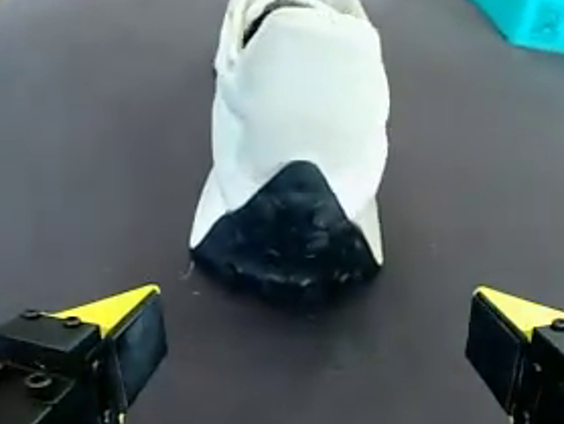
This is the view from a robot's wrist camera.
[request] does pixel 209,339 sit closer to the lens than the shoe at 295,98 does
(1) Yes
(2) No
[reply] (2) No
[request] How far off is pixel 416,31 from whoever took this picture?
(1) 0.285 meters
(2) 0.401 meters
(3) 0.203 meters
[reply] (2) 0.401 meters
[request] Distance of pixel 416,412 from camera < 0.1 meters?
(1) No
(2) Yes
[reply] (1) No
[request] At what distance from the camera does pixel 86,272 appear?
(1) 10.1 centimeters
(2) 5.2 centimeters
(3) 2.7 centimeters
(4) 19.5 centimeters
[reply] (4) 19.5 centimeters
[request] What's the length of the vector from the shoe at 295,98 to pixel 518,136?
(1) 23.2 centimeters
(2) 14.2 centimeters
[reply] (1) 23.2 centimeters
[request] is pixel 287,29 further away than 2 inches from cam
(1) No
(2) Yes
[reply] (2) Yes
